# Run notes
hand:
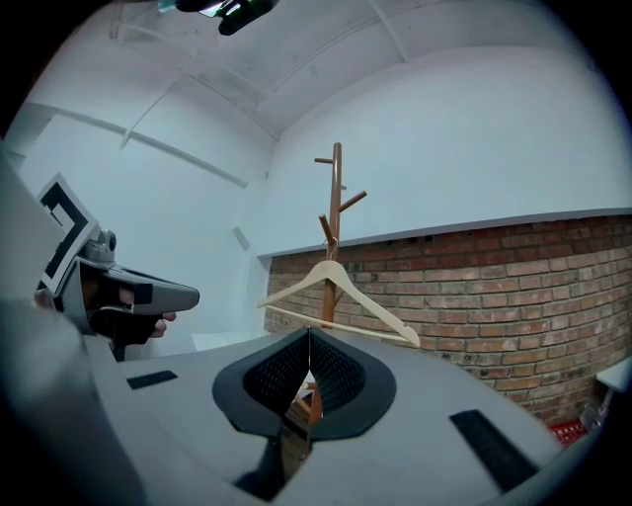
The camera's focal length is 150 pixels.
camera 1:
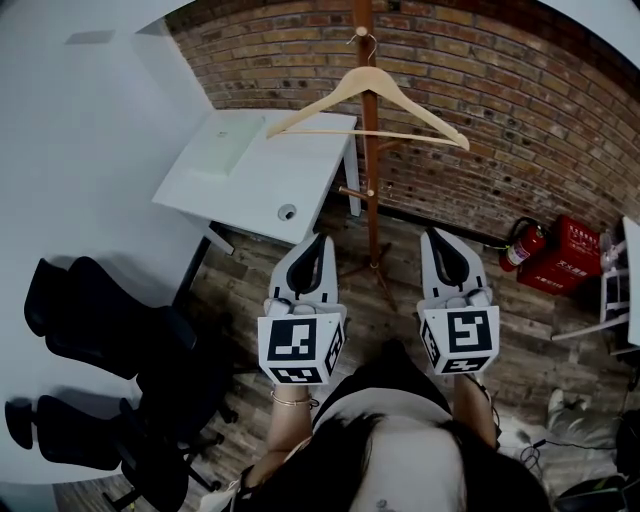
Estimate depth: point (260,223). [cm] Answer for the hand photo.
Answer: approx. 139.1 cm
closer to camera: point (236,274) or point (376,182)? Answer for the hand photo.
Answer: point (376,182)
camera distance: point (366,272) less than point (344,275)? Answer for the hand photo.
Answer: no
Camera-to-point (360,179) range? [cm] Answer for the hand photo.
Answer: approx. 74.7 cm
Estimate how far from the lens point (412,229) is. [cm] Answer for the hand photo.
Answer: approx. 53.4 cm
